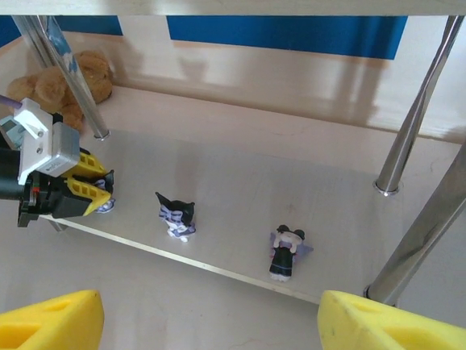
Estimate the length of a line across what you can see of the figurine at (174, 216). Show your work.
True span ≈ 3.9 cm
Edge pixels: (159, 217), (193, 216)
Span in the image = √((193 − 159)² + (217 − 216)²) = 34 px
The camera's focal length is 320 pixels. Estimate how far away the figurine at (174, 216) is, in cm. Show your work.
Distance = focal length × true span ÷ span in the image = 320 × 3.9 ÷ 34 = 36.7 cm
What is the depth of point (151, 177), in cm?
47.7
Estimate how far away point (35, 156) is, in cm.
30.7
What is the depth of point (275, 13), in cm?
15.2
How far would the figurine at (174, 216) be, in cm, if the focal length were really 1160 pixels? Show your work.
Distance = focal length × true span ÷ span in the image = 1160 × 3.9 ÷ 34 = 133.1 cm
